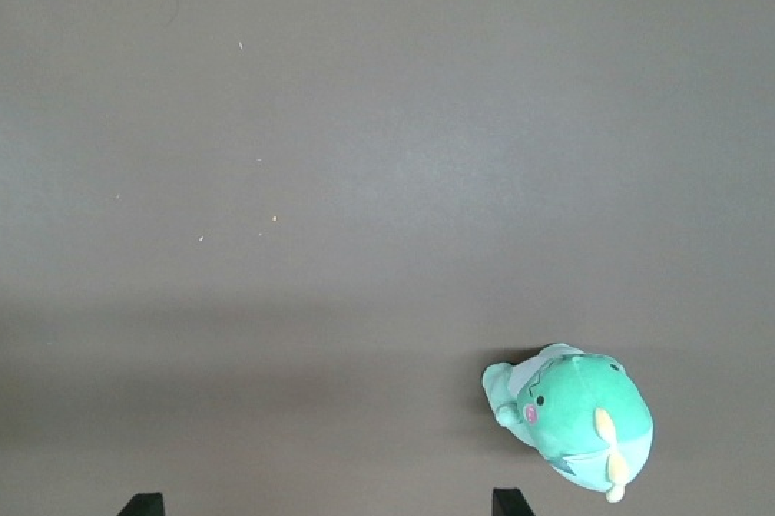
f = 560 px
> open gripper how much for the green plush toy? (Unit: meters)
0.099
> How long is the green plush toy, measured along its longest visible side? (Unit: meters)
0.145
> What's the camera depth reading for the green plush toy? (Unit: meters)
0.439
